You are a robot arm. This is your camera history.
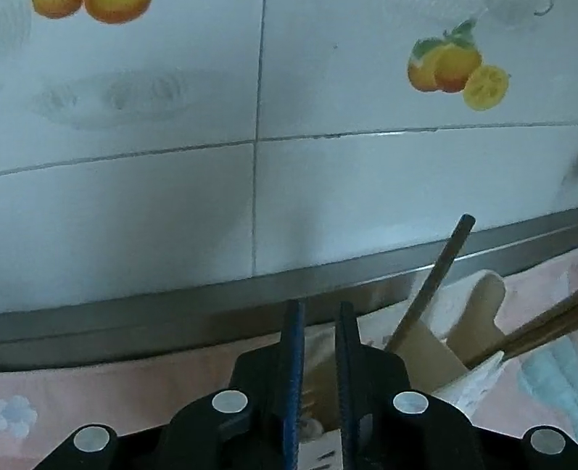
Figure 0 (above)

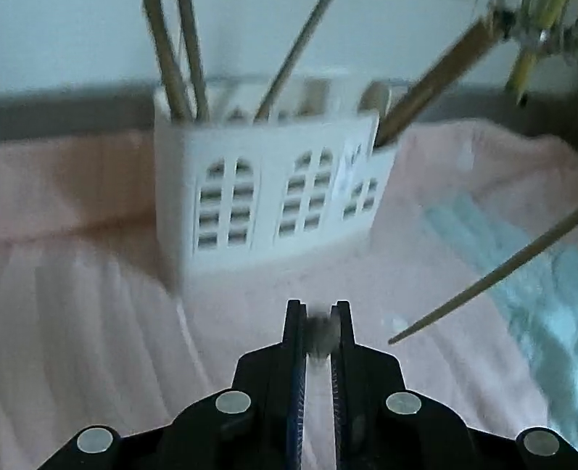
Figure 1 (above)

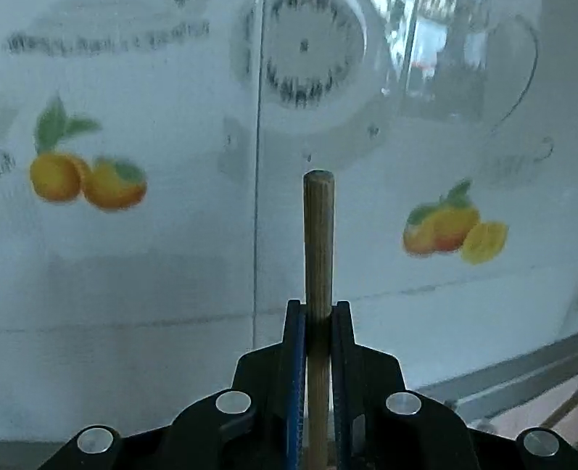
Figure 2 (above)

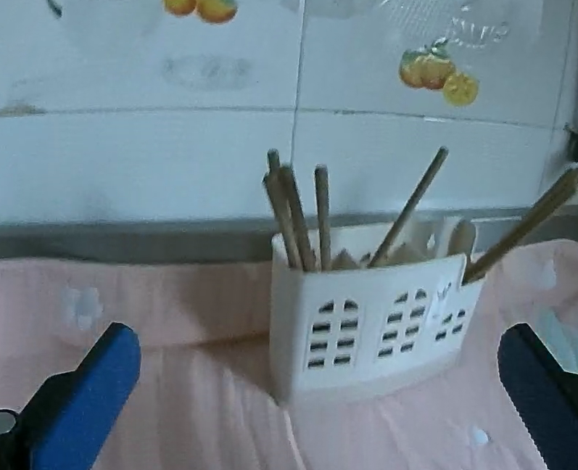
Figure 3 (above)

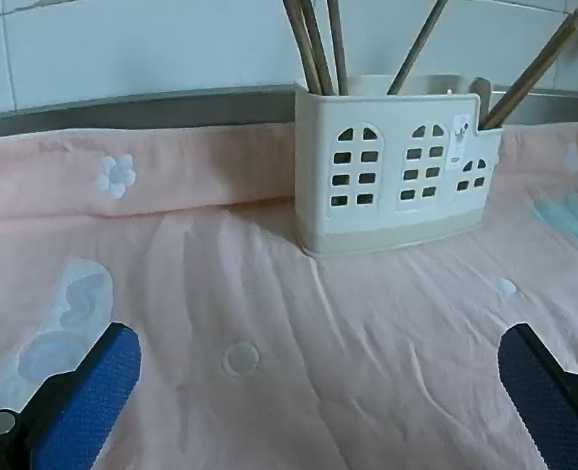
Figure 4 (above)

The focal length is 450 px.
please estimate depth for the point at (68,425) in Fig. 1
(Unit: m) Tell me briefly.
0.233 meters or so.
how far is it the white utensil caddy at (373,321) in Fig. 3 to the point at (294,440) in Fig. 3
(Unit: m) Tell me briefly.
Close to 0.119 meters.
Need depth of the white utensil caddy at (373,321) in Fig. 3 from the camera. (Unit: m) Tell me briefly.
The camera is 0.344 meters from the white utensil caddy at (373,321) in Fig. 3.
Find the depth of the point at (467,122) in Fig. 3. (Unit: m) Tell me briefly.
That's 0.447 meters.
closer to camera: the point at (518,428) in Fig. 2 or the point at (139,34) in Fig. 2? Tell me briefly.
The point at (139,34) in Fig. 2, it seems.
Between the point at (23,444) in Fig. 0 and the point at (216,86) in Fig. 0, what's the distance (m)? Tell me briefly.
Roughly 0.314 meters.
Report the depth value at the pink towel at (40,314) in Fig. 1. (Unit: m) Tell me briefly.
0.291 meters from the camera.
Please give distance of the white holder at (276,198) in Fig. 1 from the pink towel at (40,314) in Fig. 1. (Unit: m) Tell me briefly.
Somewhere around 0.197 meters.
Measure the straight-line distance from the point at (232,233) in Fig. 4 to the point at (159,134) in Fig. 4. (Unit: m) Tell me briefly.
Somewhere around 0.124 meters.
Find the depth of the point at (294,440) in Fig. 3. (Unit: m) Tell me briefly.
Close to 0.339 meters.
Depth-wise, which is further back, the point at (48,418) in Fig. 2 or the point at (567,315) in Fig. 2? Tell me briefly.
The point at (567,315) in Fig. 2, I'd say.
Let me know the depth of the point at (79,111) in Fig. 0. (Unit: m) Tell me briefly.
It's 0.220 meters away.
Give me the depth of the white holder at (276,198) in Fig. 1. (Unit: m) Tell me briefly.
It's about 0.311 meters away.
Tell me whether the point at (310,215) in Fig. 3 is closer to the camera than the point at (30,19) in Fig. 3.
Nope.
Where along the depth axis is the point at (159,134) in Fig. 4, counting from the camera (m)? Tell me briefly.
The depth is 0.422 meters.
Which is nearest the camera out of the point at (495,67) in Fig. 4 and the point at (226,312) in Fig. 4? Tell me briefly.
That's the point at (226,312) in Fig. 4.
